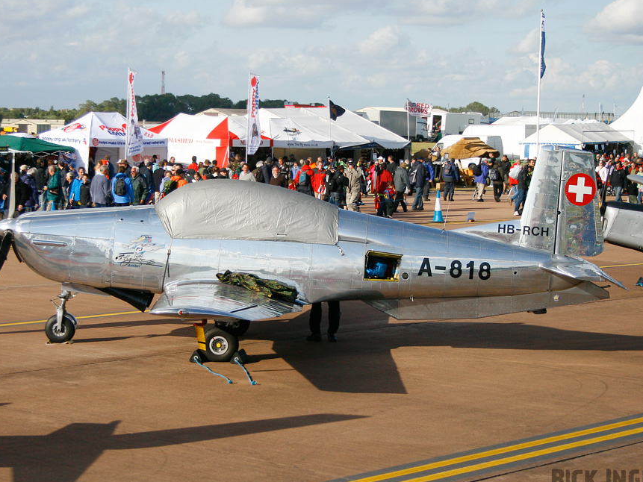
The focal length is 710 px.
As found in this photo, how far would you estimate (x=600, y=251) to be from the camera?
9723 mm

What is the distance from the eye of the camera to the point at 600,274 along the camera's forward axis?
29.9ft

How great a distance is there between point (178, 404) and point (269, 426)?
3.74 feet

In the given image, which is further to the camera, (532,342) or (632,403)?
(532,342)

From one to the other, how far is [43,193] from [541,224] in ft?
60.2

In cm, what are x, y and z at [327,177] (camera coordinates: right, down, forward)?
(21, -225, 2519)

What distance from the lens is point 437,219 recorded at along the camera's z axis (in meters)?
24.3

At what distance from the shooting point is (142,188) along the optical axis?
21.4m

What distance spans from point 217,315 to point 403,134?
54.1 metres

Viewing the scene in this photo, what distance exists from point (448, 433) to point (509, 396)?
1.49 metres

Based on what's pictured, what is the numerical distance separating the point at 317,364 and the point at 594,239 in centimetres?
421

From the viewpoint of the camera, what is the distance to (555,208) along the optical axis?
32.2ft

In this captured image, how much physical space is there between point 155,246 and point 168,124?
28.0 m

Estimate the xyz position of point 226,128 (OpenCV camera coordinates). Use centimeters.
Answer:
(-457, -542, 3397)

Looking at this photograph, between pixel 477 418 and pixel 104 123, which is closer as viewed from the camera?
pixel 477 418

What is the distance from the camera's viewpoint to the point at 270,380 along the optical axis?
8379 millimetres

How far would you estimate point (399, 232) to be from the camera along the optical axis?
941cm

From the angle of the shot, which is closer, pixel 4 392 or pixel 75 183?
pixel 4 392

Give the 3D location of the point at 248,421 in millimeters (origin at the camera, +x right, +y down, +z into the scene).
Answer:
(-720, 1782, 6945)

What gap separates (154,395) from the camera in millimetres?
7631

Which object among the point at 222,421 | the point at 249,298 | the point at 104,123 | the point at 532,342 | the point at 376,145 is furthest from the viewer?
the point at 376,145

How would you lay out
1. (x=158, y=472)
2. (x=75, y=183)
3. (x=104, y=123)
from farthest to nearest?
(x=104, y=123) > (x=75, y=183) > (x=158, y=472)

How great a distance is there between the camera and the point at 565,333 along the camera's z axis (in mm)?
11077
